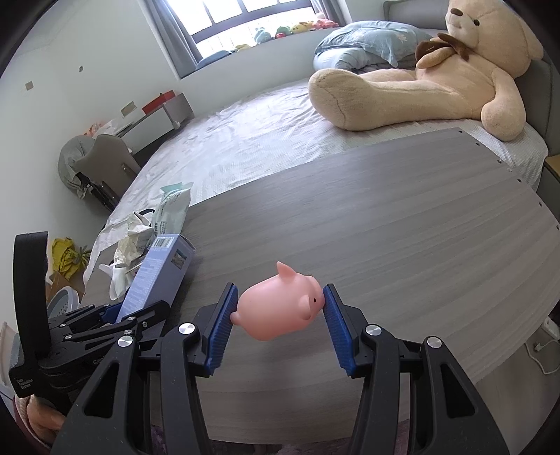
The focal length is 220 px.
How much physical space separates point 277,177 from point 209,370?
10.49 inches

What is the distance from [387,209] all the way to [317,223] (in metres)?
0.075

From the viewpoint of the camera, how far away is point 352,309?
0.302 feet

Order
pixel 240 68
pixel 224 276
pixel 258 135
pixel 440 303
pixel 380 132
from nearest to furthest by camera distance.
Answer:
pixel 440 303 < pixel 224 276 < pixel 380 132 < pixel 258 135 < pixel 240 68

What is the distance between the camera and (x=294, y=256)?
0.199 metres

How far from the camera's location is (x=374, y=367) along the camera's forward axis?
0.181 ft

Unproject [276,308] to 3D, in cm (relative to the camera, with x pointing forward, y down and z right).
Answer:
(10.1, 3.6, -0.2)

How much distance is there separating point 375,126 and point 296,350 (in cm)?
56.9

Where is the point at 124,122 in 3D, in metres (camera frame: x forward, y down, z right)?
(1.374, -1.018, -1.420)

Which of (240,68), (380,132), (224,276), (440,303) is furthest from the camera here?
(240,68)

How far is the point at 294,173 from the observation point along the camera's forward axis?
0.288m

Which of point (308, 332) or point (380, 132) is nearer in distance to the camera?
point (308, 332)

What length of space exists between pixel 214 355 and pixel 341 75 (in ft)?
1.828

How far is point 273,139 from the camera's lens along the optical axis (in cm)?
63.4

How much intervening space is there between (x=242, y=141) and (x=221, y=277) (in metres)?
0.619

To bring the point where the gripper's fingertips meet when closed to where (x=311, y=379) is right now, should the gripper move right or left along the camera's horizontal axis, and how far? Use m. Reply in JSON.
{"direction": "right", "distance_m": 0.021}

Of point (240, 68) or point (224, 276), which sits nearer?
point (224, 276)

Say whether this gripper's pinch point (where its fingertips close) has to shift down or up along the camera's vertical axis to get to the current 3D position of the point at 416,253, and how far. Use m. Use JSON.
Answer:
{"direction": "up", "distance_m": 0.020}

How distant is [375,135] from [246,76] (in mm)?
1389

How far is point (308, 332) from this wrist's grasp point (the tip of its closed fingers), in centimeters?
4.7

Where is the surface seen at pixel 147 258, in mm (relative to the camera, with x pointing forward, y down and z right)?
(202, 26, -145)

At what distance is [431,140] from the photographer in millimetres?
247

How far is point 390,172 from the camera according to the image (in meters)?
0.230

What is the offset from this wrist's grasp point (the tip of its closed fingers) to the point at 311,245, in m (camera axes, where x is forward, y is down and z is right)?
(0.072, -0.026, 0.028)

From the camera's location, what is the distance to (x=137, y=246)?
25.6cm

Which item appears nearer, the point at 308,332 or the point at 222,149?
the point at 308,332

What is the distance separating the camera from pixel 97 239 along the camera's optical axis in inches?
26.21
